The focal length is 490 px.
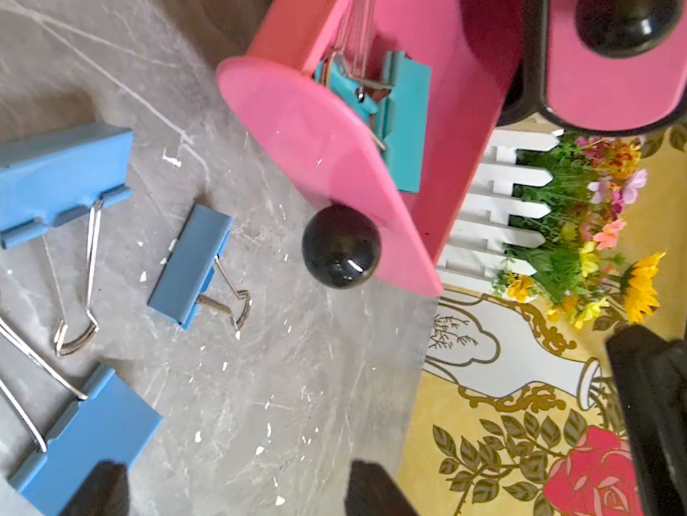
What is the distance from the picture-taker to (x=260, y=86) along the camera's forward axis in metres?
0.129

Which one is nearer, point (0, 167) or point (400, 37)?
point (0, 167)

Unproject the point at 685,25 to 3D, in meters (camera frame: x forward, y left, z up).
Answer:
(0.216, -0.127, 0.085)

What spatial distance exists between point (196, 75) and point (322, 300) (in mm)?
213

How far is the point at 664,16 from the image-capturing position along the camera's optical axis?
19.0 cm

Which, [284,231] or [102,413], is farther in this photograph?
[284,231]

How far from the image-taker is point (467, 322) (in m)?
0.817

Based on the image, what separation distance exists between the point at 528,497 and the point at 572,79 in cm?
63.9

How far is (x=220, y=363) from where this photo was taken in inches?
10.70

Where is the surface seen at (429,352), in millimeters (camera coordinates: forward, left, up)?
(825, -121, -134)

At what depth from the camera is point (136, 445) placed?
186 mm

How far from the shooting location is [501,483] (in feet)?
2.516

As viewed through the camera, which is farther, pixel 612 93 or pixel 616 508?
pixel 616 508

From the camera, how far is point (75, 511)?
2.89 inches

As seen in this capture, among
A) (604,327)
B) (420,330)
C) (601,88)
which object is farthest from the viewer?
(604,327)

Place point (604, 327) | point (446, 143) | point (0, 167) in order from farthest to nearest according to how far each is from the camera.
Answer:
1. point (604, 327)
2. point (446, 143)
3. point (0, 167)

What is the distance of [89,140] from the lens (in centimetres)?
14.1

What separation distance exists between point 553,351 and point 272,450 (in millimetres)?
534

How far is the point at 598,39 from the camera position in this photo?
7.76 inches

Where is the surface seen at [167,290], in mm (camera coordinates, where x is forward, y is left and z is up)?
(209, 79, -14)

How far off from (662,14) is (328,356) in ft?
0.994

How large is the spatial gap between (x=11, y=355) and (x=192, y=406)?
11.9cm

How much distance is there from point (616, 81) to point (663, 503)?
165 millimetres
